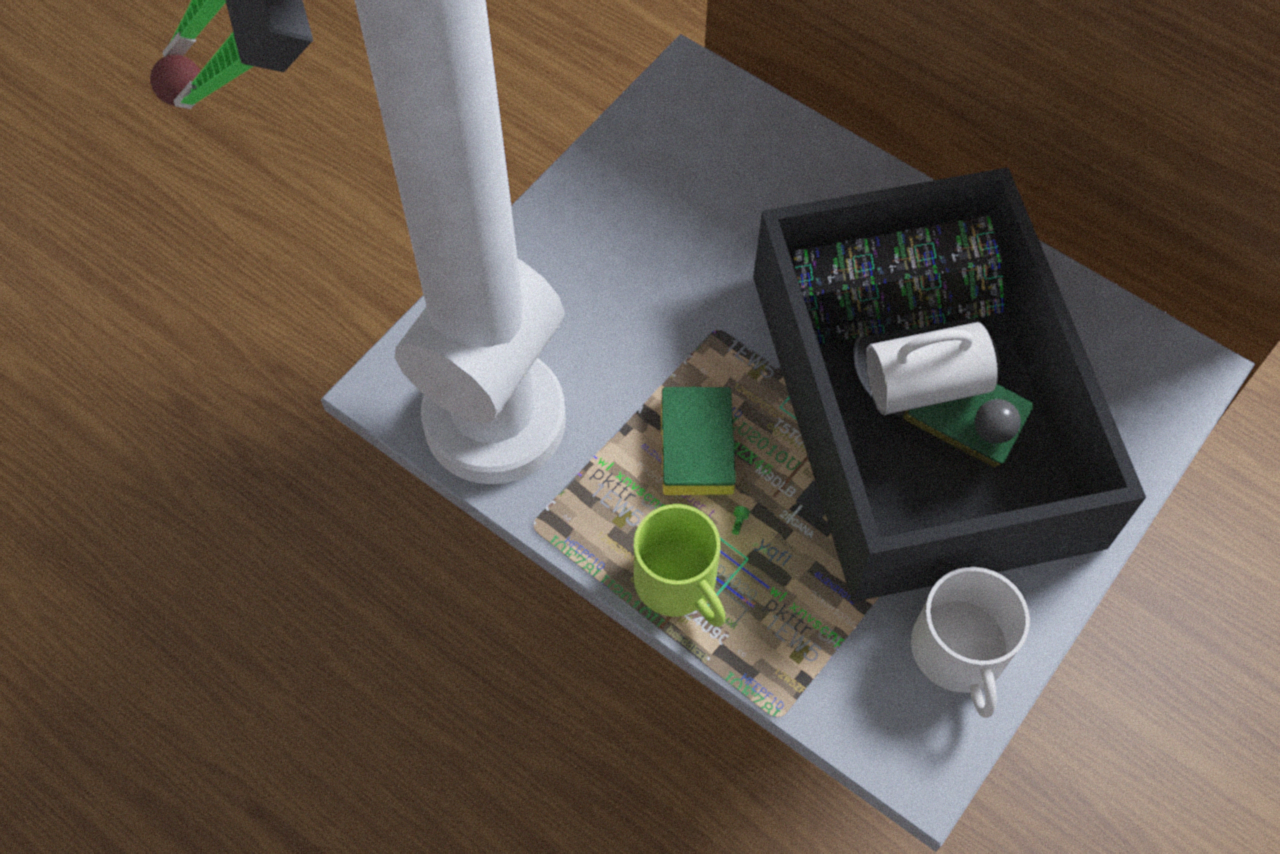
- nearer to lens (the ball at (172, 76) / the box at (902, 280)): ball
- the mug at (971, 631) range from camera (centimeters): 139
- d(the box at (902, 280), the ball at (172, 76)) (centimeters): 70
- point (223, 31) or point (1053, 238) in front: point (1053, 238)
- more remote of point (807, 403) and point (942, 171): point (942, 171)
- lens-to-point (905, 273) distance (centimeters): 144
- point (1138, 492) depth (centimeters): 133
- point (822, 320) depth from viewpoint (centimeters): 148
